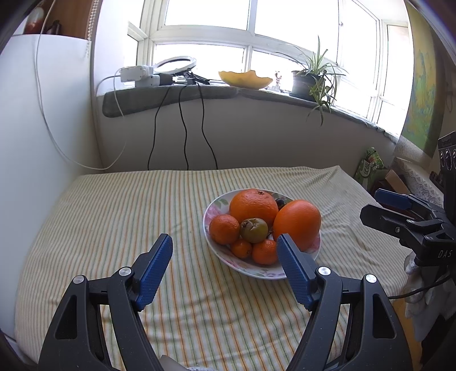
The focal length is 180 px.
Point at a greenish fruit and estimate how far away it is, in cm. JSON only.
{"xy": [254, 230], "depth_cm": 20.1}
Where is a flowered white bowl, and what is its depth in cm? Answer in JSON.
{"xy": [258, 270], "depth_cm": 18.9}
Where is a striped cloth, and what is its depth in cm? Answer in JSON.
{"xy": [128, 205], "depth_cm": 29.3}
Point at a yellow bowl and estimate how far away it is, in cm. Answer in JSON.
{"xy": [245, 78], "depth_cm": 45.6}
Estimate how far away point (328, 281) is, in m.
0.062
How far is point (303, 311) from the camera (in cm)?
16.0
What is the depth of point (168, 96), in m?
0.433
